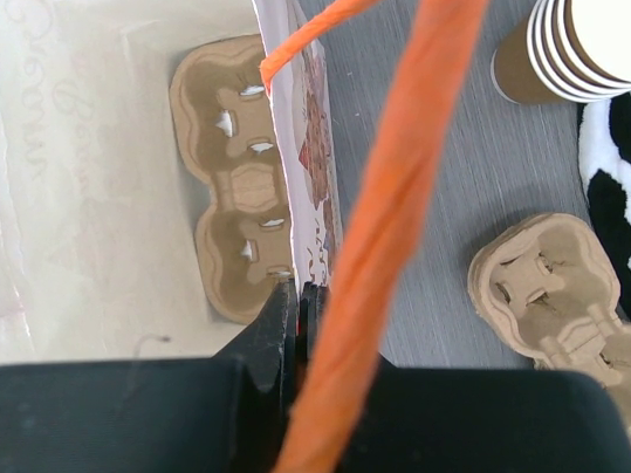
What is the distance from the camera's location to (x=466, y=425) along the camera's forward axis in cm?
3.2

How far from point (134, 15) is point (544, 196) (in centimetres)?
36.6

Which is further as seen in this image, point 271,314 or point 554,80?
point 554,80

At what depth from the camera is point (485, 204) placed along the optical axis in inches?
16.24

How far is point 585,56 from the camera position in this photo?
26.2cm

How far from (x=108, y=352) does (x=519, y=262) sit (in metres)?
0.335

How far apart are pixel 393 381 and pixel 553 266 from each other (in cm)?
41.2

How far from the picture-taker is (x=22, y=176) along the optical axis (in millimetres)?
185

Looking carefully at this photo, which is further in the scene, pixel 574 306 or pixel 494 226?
pixel 494 226

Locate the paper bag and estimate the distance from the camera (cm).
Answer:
(80, 193), 20.3 cm

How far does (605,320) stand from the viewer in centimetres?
37.4

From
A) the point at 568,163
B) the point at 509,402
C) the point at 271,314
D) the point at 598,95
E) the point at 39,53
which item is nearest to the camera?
the point at 509,402

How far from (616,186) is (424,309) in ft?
0.638

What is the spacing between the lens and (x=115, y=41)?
201mm

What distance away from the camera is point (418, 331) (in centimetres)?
42.4

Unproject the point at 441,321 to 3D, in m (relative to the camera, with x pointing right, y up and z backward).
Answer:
(0.117, -0.079, -0.424)

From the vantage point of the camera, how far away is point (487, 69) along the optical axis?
1.305ft

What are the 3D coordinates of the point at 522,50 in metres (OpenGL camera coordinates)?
(0.147, 0.131, -0.323)
